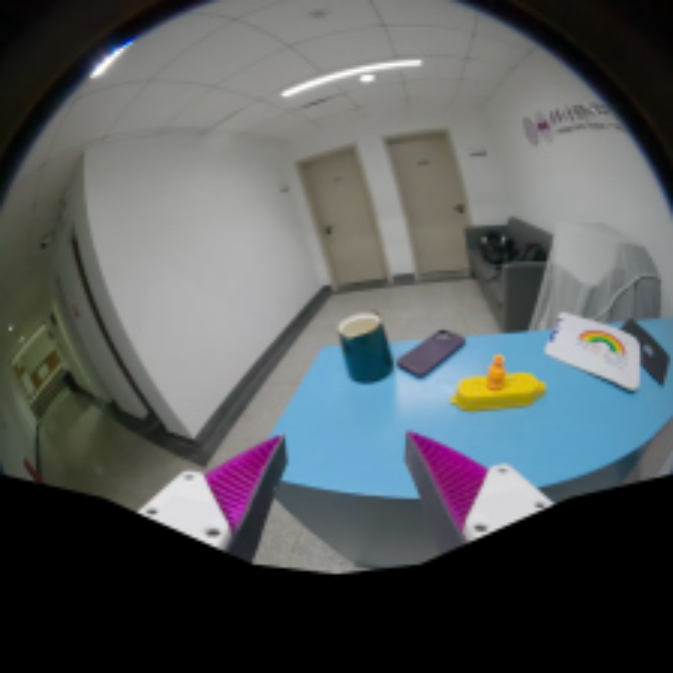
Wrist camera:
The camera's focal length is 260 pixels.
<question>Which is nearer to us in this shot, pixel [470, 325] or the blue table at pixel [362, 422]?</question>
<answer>The blue table at pixel [362, 422].</answer>
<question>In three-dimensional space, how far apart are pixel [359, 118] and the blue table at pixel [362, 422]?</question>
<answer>3816 millimeters.</answer>
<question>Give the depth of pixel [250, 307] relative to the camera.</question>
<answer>2417 millimeters.</answer>
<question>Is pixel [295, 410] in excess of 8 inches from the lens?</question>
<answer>Yes.</answer>
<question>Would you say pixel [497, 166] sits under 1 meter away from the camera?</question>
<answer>No.</answer>
